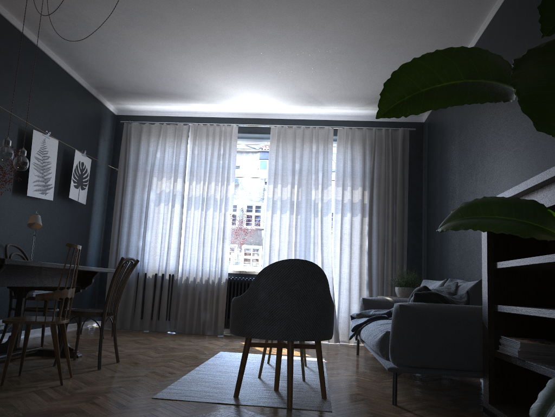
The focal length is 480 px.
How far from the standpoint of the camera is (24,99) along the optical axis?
472cm

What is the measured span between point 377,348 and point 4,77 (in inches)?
158

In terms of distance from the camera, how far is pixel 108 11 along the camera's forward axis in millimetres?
4296

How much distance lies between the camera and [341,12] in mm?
4125

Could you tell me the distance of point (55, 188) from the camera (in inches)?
210

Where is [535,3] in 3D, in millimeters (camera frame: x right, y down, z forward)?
(1710, -1406, 3183)

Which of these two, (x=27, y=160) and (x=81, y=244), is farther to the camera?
(x=81, y=244)

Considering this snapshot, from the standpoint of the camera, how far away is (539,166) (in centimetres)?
304

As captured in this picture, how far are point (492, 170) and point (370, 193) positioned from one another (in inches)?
93.8

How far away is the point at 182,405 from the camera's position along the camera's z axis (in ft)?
8.41

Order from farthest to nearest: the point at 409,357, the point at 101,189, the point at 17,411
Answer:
1. the point at 101,189
2. the point at 409,357
3. the point at 17,411

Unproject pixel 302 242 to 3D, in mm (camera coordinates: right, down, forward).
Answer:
(325, 344, 6189)

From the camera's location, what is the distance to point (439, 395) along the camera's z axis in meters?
3.16

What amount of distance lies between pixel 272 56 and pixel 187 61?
0.94m

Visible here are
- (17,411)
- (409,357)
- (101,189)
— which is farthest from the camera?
(101,189)

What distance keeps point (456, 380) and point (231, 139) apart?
4065 mm

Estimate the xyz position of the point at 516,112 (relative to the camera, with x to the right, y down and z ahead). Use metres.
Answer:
(1.70, -0.74, 3.43)

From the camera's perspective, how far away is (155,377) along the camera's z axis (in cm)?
325

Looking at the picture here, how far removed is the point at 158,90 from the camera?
6017 millimetres

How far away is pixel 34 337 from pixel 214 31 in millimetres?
3596

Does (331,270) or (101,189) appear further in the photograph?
(101,189)

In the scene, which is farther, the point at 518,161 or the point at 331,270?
the point at 331,270

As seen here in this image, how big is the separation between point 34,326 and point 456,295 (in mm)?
4212
